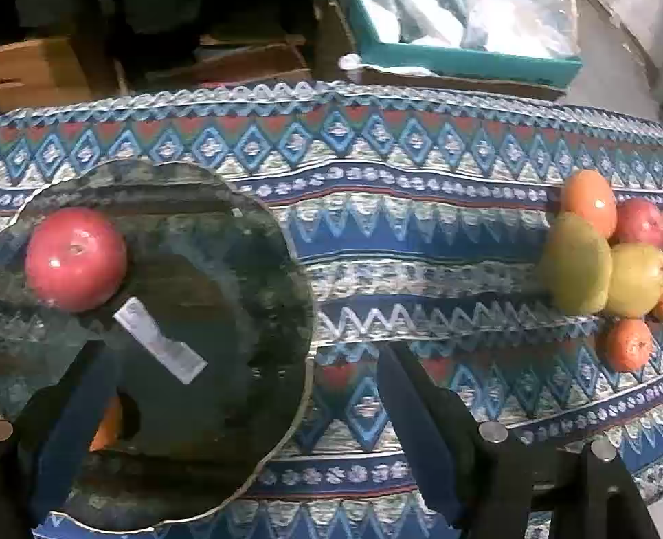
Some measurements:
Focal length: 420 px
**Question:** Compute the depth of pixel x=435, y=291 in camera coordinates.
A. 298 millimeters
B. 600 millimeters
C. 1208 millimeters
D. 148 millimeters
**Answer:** A.

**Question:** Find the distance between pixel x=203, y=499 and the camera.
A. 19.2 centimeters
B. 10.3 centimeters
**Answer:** A.

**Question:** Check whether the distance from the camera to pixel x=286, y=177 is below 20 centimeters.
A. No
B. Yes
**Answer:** A.

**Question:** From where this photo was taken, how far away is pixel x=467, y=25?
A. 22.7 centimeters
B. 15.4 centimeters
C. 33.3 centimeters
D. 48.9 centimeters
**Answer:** D.

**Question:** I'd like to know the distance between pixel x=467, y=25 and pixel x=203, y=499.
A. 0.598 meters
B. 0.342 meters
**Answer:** A.

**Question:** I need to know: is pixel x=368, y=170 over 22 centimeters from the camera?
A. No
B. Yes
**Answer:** B.

